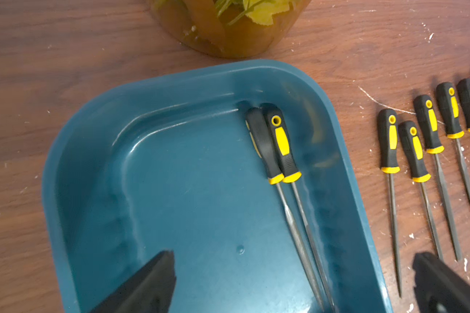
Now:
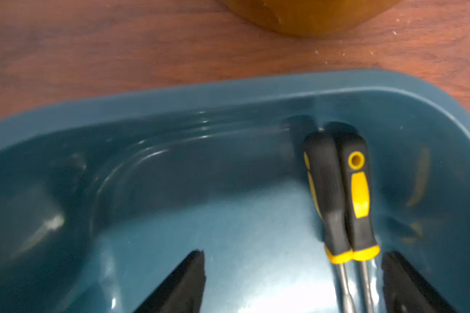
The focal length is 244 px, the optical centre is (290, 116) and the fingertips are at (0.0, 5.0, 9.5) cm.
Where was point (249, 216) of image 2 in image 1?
[217, 166]
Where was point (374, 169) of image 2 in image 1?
[290, 126]
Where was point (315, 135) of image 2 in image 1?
[250, 109]
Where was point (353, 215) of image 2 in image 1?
[280, 154]
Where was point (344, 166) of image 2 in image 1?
[269, 124]
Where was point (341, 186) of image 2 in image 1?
[269, 136]
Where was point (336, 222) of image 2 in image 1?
[269, 155]
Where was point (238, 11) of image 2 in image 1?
[197, 48]
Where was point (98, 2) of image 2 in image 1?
[113, 53]
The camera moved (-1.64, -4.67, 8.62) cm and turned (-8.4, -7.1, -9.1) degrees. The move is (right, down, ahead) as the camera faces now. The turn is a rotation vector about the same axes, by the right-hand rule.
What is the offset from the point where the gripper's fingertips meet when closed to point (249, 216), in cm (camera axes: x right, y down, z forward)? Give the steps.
In image 1: (217, 166)
Lens distortion: small
With the camera's turn undone = (217, 166) rotated by (8.4, 7.1, 9.1) degrees = (246, 120)
Parallax in y = 120 - 216 = -96 px
Pixels from centre = 120 - 116 = 4 px
Depth = (focal length · move down - pixels from centre · move ahead) / parallax = (244 · (-4.67) - 4 · 8.62) / (-96) = (-1139.48 - 34.48) / (-96) = -1173.96 / (-96) = 12.2 cm
Right of the camera ≈ -2.1 cm
Down from the camera ≈ 4.6 cm
Offset = (right, down, depth) - fingertips = (-2.1, 4.6, 12.2) - (0.0, 5.0, 9.5) = (-2.1, -0.4, 2.7) cm
Between the fingers? no
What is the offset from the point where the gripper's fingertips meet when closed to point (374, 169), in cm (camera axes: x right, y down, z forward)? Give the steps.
In image 1: (290, 126)
Lens distortion: small
With the camera's turn undone = (290, 126) rotated by (8.4, 7.1, 9.1) degrees = (322, 92)
Parallax in y = 92 - 169 = -77 px
Pixels from centre = 92 - 116 = -24 px
Depth = (focal length · move down - pixels from centre · move ahead) / parallax = (244 · (-4.67) - (-24) · 8.62) / (-77) = (-1139.48 - (-206.88)) / (-77) = -932.6 / (-77) = 12.1 cm
Right of the camera ≈ 4.2 cm
Down from the camera ≈ 2.4 cm
Offset = (right, down, depth) - fingertips = (4.2, 2.4, 12.1) - (0.0, 5.0, 9.5) = (4.2, -2.6, 2.6) cm
Between the fingers? no
